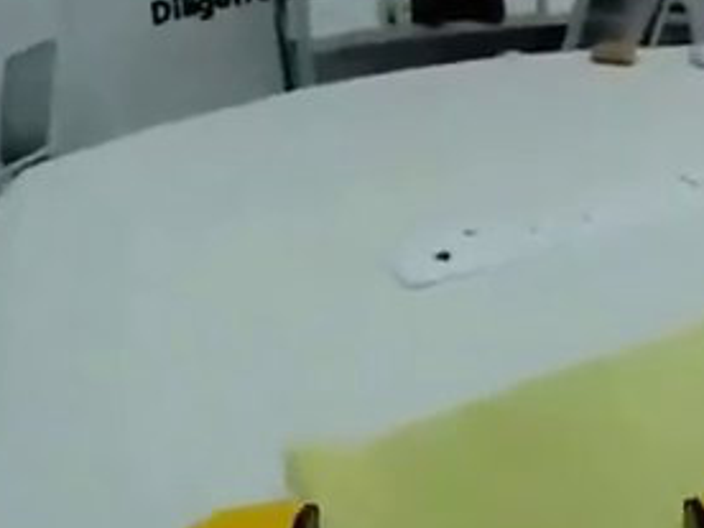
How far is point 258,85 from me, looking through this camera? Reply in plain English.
Point 258,85 sits about 237.8 cm away.
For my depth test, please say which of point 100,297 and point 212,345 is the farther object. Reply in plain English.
That would be point 100,297.
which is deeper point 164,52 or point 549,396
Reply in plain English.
It's point 164,52.
